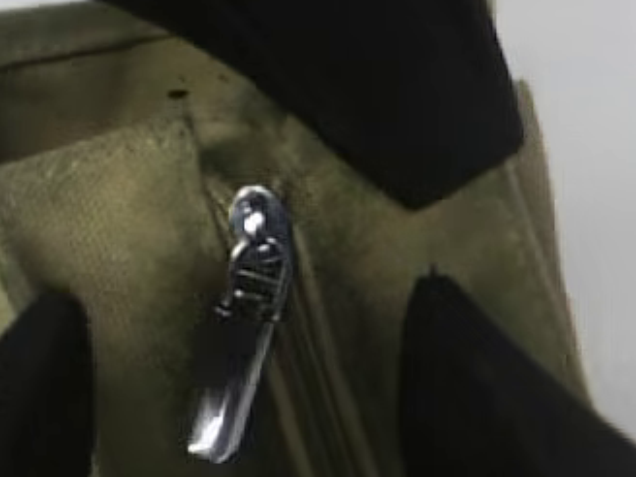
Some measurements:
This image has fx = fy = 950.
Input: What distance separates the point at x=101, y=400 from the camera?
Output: 0.125 metres
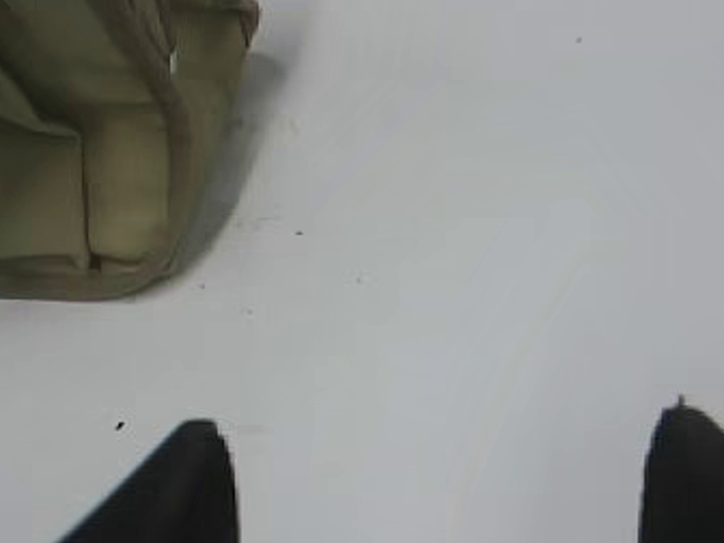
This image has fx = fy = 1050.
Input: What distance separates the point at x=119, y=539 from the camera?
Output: 0.093 metres
